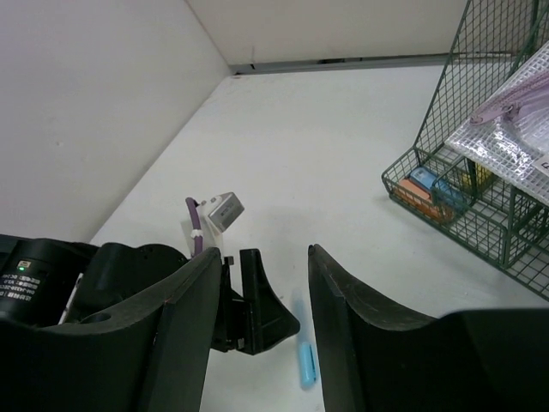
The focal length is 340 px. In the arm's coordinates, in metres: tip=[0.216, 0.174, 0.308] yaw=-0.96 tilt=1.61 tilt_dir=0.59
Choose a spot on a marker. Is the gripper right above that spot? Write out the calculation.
Marker: at (306, 364)
Going straight down, the gripper lands at: (395, 399)
Gap right in the picture ≈ -0.089 m
Gap up in the picture ≈ 0.043 m
Picture right, in the arm's axes = (cos(yaw), sin(yaw)) = (cos(-0.96), sin(-0.96)) = (0.574, -0.819)
Picture up, in the arm's axes = (-sin(yaw), cos(yaw)) = (0.819, 0.574)
Move = gap right × picture right + gap up × picture up = -0.089 × (0.574, -0.819) + 0.043 × (0.819, 0.574) = (-0.016, 0.098) m
Target = tip + move = (0.216, 0.174) + (-0.016, 0.098) = (0.200, 0.272) m
Distance to move = √((-0.016)² + 0.098²) = 0.099 m
Lined up (within 0.02 m)? 0.099 ≥ 0.02, so no
